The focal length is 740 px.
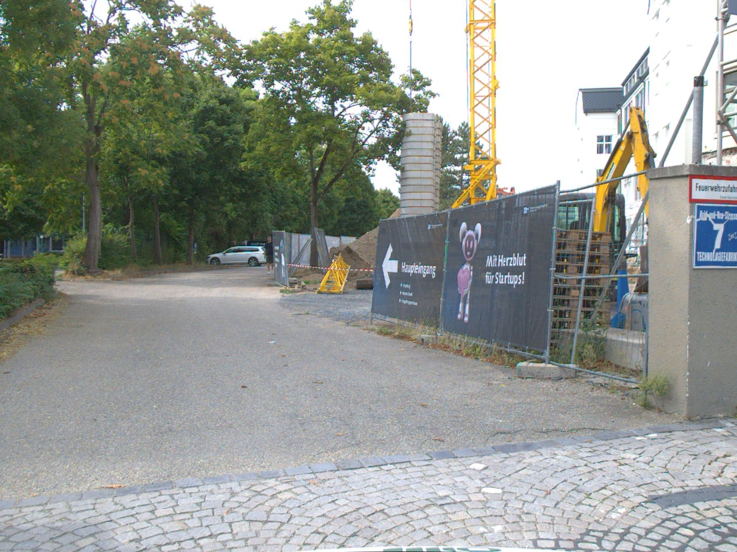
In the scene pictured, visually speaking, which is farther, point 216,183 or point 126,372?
point 216,183

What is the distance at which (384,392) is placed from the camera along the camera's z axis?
297 inches

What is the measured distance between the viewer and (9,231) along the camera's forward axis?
42.7m

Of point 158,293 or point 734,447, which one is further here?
point 158,293

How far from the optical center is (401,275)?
1335 cm

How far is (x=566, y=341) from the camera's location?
9.33 meters

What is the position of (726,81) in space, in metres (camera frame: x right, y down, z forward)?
(3.62, -1.88, 7.35)

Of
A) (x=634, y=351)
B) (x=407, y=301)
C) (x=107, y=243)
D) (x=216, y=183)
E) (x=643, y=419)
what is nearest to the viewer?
(x=643, y=419)

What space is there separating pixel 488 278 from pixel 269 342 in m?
3.96

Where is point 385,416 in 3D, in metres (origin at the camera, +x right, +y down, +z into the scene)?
(0.15, 1.17, 6.52)

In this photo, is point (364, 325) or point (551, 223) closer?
point (551, 223)

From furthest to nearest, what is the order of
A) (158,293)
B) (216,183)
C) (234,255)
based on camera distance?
(234,255), (216,183), (158,293)

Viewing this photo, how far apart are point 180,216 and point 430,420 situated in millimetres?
49237

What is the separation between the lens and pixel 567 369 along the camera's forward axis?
780 centimetres

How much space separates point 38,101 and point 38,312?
4213 millimetres

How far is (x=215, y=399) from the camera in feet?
24.1

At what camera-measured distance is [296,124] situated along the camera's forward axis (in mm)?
32793

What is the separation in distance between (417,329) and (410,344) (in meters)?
0.78

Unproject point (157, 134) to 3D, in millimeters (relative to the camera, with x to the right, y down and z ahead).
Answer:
(-10158, -6506, 36293)

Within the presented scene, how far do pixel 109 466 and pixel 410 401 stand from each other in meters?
2.92

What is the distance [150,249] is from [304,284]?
20034 millimetres

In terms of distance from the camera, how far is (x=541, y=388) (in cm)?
761

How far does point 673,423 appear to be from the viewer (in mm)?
5980
